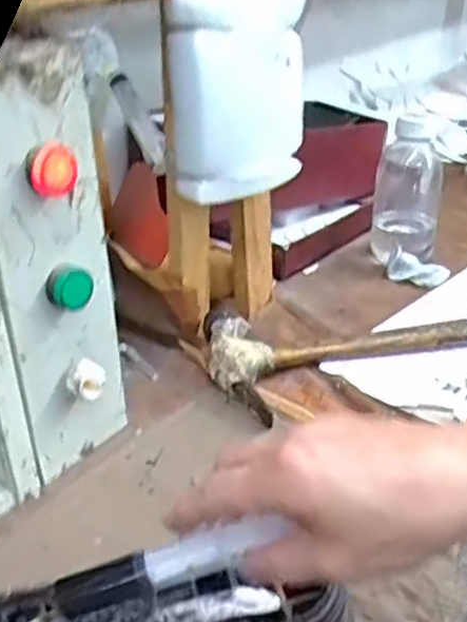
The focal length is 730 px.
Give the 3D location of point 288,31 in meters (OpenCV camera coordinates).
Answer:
(0.042, -0.214, 0.572)

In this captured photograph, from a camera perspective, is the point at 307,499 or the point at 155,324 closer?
the point at 307,499

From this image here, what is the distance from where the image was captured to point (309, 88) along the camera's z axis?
126.4 centimetres

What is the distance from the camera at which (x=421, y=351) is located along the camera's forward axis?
2.068 ft

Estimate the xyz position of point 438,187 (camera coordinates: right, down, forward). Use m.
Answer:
(0.227, -0.137, 0.814)

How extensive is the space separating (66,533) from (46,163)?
0.234m

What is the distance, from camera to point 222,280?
2.330 feet

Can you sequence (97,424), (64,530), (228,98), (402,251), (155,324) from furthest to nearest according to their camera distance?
(402,251), (155,324), (228,98), (97,424), (64,530)

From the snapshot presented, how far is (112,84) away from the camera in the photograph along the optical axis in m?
0.726

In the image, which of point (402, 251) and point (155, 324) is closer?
point (155, 324)

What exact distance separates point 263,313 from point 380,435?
1.304 feet

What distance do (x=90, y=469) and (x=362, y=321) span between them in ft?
1.021

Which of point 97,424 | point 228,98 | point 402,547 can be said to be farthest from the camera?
point 228,98

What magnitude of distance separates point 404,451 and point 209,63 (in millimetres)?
409

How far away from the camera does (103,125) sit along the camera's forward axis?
77.8cm

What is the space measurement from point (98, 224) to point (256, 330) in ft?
0.757

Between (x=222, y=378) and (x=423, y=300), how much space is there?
23.9cm

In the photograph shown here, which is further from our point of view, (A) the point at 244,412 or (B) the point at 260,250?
(B) the point at 260,250

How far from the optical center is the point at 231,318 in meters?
0.650

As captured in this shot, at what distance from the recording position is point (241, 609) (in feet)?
1.237

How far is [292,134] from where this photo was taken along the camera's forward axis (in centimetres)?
60.6

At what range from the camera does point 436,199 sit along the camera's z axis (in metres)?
0.817

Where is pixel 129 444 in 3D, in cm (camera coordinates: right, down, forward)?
(-7.9, 10.1, 55.1)
